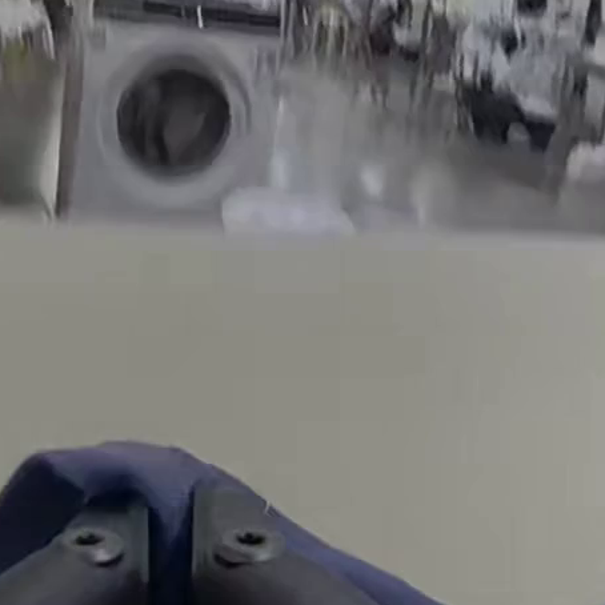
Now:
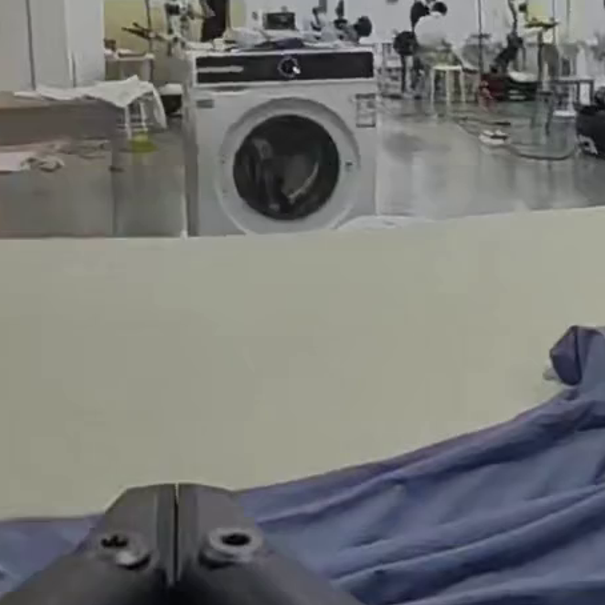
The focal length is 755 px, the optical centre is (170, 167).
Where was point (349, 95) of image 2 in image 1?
[250, 53]
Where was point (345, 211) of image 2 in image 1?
[230, 175]
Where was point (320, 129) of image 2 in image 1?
[215, 84]
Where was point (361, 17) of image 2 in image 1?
out of view
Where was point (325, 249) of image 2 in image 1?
[228, 259]
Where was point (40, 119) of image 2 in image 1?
out of view
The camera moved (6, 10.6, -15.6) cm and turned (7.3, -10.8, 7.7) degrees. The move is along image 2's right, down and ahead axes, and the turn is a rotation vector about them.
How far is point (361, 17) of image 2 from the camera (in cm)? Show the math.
Same point in image 1: out of view, so can't triangulate
Estimated depth ≈ 864.7 cm
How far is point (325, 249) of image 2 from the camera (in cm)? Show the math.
Same point in image 1: (228, 259)
Lens distortion: small
Without the rotation = (228, 259) rotated by (-7.3, 10.8, -7.7) degrees = (397, 345)
Disparity in y = 345 - 249 = 96 px
Pixels from centre = 345 - 167 = 178 px
Depth = (focal length * move down - pixels from centre * move ahead) / disparity = (755 * 10.6 - 178 * (-15.6)) / 96 = (8003 - (-2776.8)) / 96 = 10779.8 / 96 = 112.3 cm
